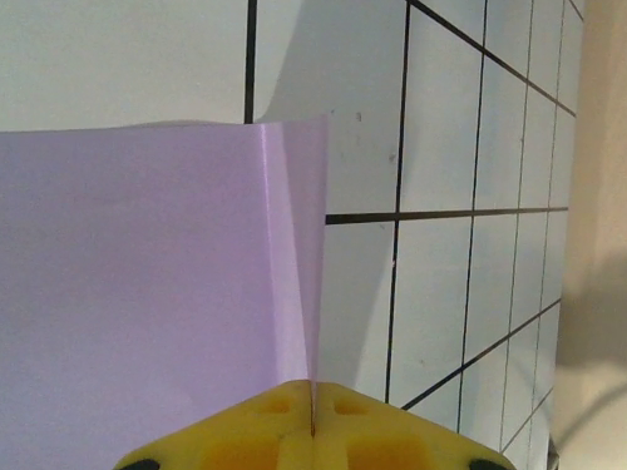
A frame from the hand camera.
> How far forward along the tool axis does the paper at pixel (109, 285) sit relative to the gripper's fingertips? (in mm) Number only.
33
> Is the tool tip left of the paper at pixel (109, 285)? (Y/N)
N
